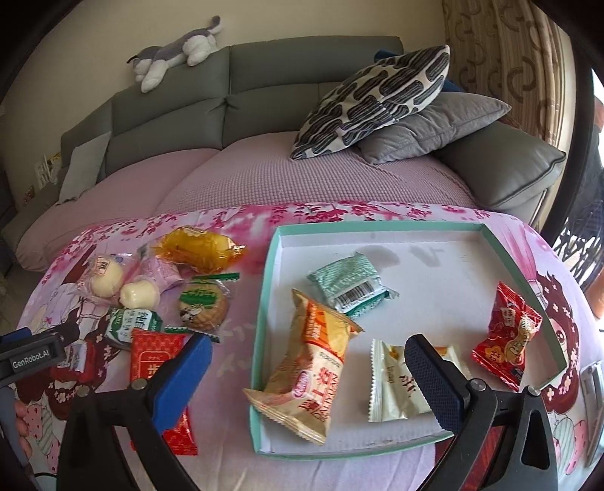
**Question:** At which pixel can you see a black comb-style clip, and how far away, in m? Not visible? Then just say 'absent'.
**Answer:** absent

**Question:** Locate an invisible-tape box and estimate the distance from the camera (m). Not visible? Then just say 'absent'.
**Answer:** absent

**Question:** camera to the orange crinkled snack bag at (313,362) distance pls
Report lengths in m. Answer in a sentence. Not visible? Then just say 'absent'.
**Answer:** The depth is 0.13 m.

